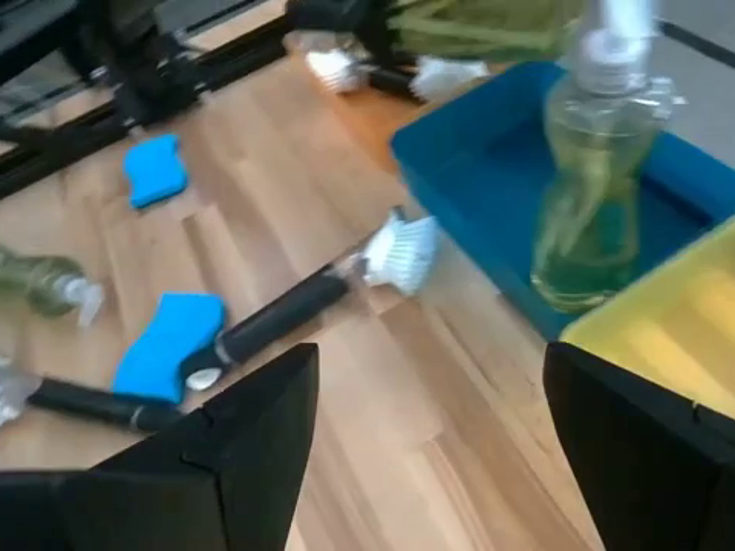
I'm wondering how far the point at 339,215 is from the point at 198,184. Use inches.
7.8 inches.
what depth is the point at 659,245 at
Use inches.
15.9 inches.
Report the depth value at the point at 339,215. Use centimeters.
52.3 centimeters.
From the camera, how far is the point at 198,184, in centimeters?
60.7 centimeters.
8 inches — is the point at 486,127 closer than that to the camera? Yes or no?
No.
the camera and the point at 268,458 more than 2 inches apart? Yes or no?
Yes.
